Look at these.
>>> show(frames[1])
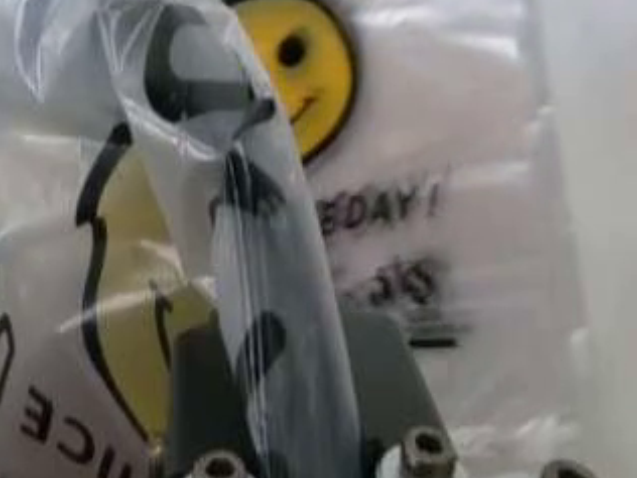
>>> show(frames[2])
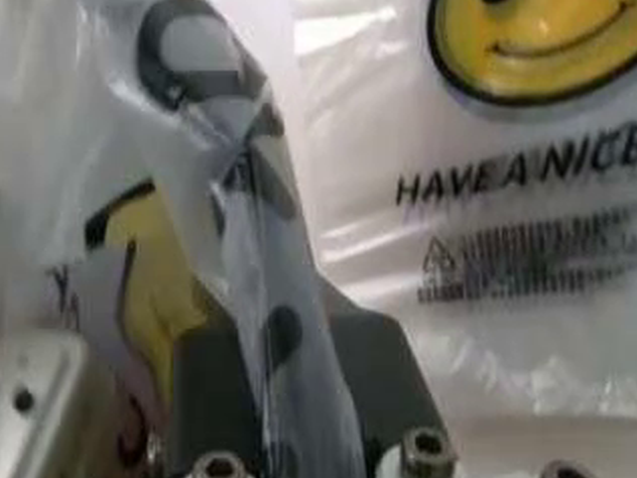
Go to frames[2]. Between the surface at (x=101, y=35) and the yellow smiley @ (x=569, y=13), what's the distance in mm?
Roughly 325 mm.
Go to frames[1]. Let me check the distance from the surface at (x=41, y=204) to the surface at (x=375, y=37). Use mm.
It comes to 286 mm.
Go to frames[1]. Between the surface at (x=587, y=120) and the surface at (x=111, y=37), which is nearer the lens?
The nearer one is the surface at (x=111, y=37).
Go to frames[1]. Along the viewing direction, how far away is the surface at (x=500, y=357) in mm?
Estimated at 475 mm.
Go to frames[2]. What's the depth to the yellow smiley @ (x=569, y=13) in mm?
Depth: 382 mm.
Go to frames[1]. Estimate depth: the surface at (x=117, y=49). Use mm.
I'd say 109 mm.
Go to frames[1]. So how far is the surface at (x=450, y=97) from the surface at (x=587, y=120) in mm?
Approximately 86 mm.
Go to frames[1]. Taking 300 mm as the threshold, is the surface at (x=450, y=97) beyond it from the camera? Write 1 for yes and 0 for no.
1
